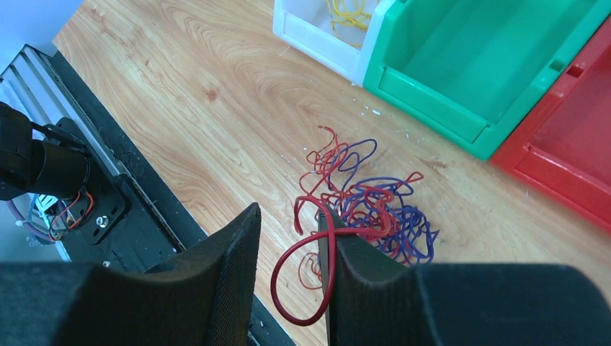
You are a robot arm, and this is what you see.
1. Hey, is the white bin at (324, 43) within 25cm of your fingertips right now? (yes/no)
yes
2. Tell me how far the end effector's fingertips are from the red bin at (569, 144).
0.238m
